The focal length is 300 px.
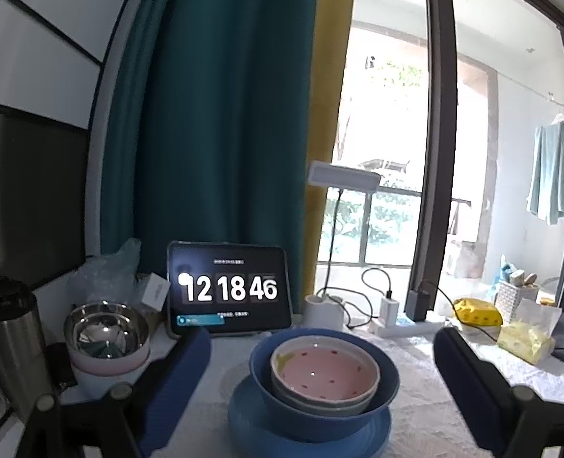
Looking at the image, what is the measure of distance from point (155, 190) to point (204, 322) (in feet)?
0.932

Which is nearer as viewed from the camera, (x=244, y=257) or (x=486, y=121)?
(x=244, y=257)

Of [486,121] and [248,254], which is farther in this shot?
[486,121]

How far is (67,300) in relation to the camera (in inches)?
14.86

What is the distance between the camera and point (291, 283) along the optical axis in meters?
0.653

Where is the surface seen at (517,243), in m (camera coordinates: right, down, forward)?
(2.112, 0.102, 2.103)

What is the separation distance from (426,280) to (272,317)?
0.476m

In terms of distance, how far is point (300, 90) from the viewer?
0.541 meters

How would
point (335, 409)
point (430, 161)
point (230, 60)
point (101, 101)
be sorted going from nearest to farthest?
point (335, 409) → point (101, 101) → point (230, 60) → point (430, 161)

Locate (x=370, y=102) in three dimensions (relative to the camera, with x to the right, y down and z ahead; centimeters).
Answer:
(62.0, -93.7, 199.2)

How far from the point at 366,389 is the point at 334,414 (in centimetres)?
5.2

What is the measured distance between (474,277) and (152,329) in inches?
101.70

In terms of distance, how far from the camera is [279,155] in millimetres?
585

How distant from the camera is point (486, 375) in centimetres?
6.9

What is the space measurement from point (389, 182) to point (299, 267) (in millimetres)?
1817

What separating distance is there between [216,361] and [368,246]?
6.602ft

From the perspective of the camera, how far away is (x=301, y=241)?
638 mm

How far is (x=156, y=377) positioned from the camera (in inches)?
3.28

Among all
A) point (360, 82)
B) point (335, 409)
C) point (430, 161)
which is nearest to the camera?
point (335, 409)

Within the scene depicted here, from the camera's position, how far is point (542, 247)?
6.199 feet

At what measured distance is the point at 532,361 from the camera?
0.409 m

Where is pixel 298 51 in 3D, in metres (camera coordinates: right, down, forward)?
(0.022, -0.351, 0.521)

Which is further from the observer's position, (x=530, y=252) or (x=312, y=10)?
(x=530, y=252)
